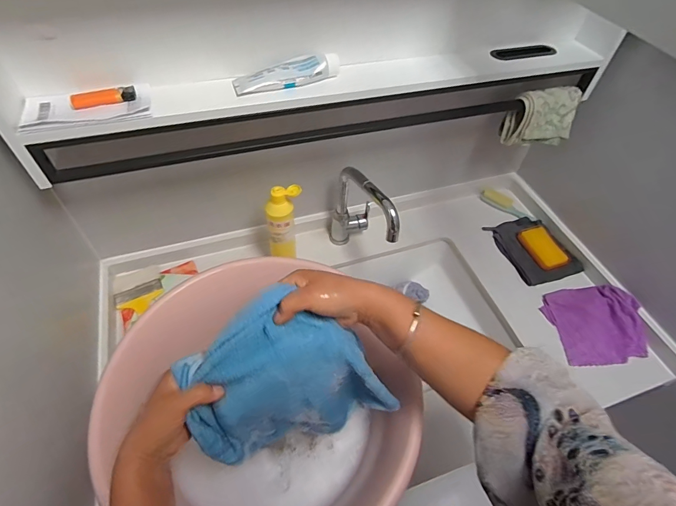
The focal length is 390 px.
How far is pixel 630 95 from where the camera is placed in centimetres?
71.6

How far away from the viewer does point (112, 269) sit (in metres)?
0.830

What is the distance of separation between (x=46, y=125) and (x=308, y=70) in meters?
0.363

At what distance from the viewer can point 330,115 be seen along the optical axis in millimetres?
785

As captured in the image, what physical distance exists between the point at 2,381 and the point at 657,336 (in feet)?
3.475

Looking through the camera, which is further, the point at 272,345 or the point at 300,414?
the point at 300,414

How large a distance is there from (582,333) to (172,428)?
76.6cm

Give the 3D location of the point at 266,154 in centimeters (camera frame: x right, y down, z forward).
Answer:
(-16.4, -22.6, 88.5)

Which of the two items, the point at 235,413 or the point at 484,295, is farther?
the point at 484,295

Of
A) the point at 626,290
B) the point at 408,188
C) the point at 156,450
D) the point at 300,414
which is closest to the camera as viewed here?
the point at 156,450

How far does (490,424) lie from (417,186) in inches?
28.78

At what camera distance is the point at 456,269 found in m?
0.940

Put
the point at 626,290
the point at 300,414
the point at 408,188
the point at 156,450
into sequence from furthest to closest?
the point at 408,188, the point at 626,290, the point at 300,414, the point at 156,450

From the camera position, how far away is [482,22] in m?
0.622

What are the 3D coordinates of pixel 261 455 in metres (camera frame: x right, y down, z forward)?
(-0.118, 0.314, 0.598)

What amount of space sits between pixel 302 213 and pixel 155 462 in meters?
0.615

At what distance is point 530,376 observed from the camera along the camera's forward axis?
37.5 centimetres

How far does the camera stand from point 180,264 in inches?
33.86

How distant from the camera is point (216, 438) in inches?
16.72

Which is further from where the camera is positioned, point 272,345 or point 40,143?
point 40,143

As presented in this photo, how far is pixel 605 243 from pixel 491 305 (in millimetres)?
276

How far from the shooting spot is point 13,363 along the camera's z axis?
463mm

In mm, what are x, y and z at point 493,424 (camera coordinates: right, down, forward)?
(151, 167, 377)
